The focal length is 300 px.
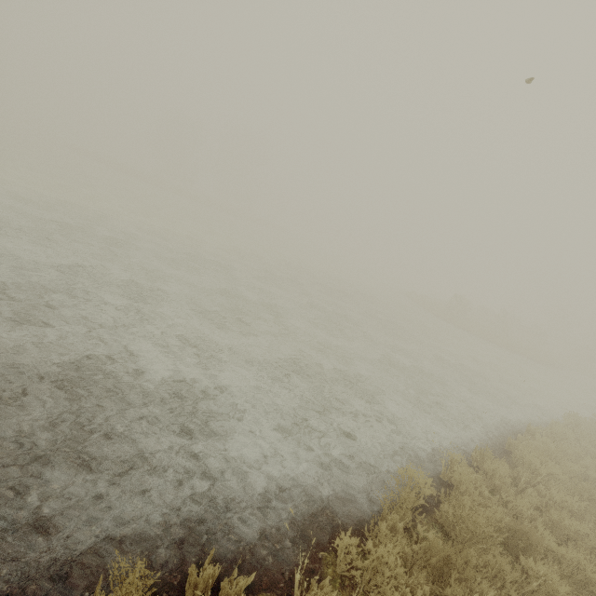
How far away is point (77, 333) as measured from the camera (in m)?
6.20

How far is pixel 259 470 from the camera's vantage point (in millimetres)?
4812

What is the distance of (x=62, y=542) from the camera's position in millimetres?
3037

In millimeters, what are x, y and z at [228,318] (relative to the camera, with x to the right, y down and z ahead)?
(-2341, 676, 10055)

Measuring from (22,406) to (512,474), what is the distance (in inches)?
383

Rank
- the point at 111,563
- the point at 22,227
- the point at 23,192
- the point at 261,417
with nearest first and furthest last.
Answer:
the point at 111,563
the point at 261,417
the point at 22,227
the point at 23,192

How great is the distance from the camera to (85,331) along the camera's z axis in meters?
6.38

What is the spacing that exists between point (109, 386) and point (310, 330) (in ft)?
25.9

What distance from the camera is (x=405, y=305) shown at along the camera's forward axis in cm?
2941

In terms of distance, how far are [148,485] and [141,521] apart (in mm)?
479

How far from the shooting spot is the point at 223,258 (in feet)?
59.0

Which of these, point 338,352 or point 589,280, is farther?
point 589,280

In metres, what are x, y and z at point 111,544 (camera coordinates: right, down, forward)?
(-1.98, 2.61, 3.16)

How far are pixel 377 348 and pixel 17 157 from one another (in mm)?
31541

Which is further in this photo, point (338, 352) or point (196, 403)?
point (338, 352)

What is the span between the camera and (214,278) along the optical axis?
13508 mm

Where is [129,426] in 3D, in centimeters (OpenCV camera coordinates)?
(-260, 200, 461)

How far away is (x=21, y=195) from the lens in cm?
1412

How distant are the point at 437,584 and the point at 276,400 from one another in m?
3.95

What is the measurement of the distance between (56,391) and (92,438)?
114 centimetres

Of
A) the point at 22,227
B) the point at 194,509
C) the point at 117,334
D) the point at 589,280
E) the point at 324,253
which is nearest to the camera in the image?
the point at 194,509

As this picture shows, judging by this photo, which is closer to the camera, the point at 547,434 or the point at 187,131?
the point at 547,434
